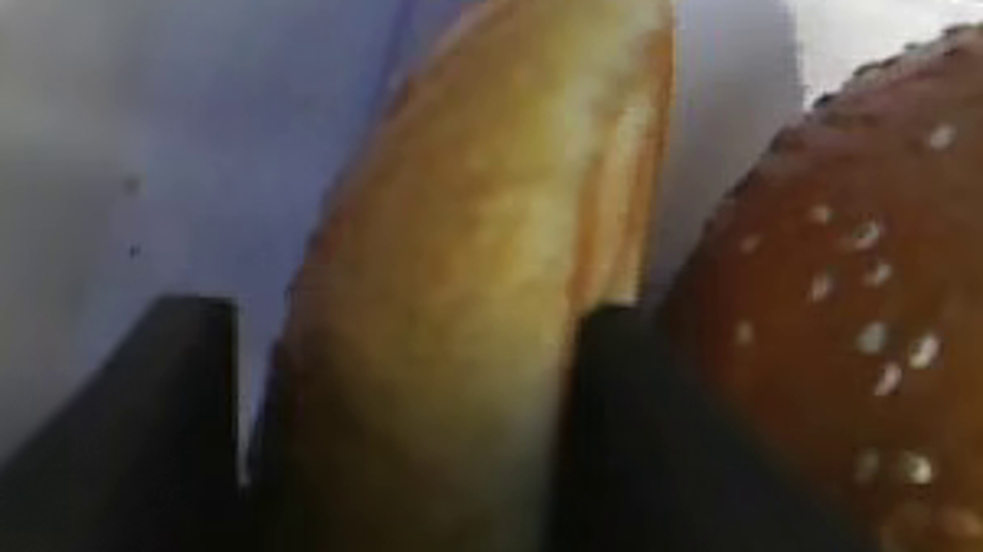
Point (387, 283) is four inches above the tabletop.
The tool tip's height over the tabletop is three inches.
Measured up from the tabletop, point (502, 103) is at three inches.
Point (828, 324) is three inches above the tabletop.
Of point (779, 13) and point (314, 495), point (314, 495) is higher.
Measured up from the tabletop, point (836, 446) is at three inches.
